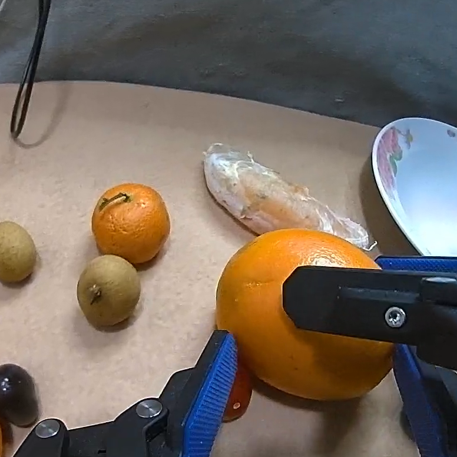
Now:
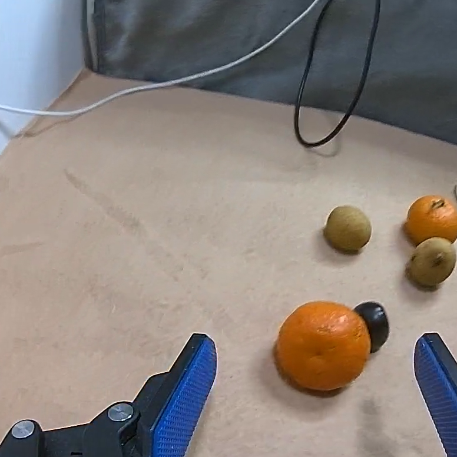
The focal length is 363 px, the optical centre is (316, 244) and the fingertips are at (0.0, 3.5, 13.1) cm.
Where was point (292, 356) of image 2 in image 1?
out of view
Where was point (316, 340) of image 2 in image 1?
out of view
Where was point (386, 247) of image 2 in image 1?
[65, 268]
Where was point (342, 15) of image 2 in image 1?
out of view
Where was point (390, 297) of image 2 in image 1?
[54, 346]
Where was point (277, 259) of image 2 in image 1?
out of view
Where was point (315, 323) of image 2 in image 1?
out of view
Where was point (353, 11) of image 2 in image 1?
out of view
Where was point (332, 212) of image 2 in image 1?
out of view
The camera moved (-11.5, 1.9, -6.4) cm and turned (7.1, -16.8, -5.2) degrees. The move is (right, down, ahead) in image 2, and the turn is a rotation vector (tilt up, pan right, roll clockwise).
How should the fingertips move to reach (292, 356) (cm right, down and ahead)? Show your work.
Match in image 1: out of view, so can't triangulate
Estimated depth ≈ 14.6 cm
Right of the camera ≈ -1.0 cm
Down from the camera ≈ 4.7 cm
Offset = (right, down, depth) - fingertips = (-1.0, 4.7, 14.6) - (0.0, 3.5, 13.1) = (-1.0, 1.2, 1.5) cm
Between the fingers? maybe
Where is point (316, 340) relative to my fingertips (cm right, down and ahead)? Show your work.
Match in image 1: out of view, so can't triangulate
Estimated depth ≈ 14.3 cm
Right of the camera = (x - centre x) · depth / focal length = (316 - 316) · 14.3 / 363 = 0.0 cm
Down from the camera = (y - centre y) · depth / focal length = (340 - 244) · 14.3 / 363 = 3.8 cm
Offset = (right, down, depth) - fingertips = (0.0, 3.8, 14.3) - (0.0, 3.5, 13.1) = (0.0, 0.3, 1.2) cm
Between the fingers? maybe
